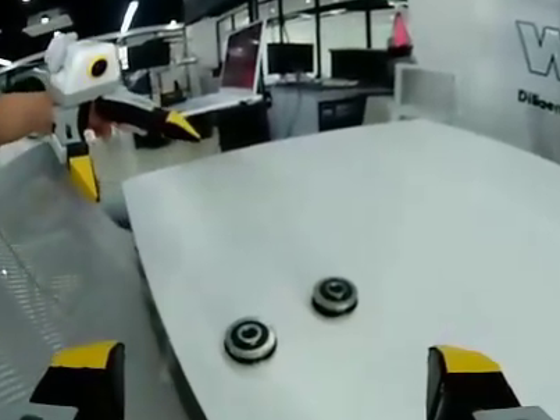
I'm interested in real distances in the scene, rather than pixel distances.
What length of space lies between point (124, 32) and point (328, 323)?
4993 millimetres

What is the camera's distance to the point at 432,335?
22.8cm

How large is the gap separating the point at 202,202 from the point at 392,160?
0.433 meters

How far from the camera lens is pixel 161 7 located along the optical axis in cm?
342.7

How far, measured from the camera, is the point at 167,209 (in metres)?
0.455

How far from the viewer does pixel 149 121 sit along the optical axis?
0.292m

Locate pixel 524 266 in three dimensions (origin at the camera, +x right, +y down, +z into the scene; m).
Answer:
(0.330, 0.078, 0.291)

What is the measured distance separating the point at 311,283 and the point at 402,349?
11.9 centimetres

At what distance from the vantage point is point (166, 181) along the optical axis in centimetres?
55.8

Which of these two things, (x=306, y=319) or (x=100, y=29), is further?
(x=100, y=29)

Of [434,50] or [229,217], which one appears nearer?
[229,217]

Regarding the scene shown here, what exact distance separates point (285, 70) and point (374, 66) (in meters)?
1.060

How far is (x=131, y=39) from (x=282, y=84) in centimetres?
305.5

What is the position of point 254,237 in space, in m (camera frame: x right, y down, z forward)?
(-0.033, 0.035, 0.382)

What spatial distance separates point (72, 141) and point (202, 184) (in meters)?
0.298

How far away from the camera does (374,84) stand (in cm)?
234.7

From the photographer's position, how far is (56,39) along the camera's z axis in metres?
0.199

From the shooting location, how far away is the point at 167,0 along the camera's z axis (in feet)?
10.805

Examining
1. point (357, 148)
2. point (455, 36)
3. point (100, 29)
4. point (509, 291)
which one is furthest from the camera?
point (100, 29)

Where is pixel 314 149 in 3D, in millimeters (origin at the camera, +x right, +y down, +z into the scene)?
(86, -149, 715)

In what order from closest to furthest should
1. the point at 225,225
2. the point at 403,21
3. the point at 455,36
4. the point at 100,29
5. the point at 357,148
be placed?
the point at 225,225 → the point at 357,148 → the point at 455,36 → the point at 403,21 → the point at 100,29

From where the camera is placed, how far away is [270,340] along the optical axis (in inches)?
8.57

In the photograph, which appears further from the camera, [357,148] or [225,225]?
[357,148]
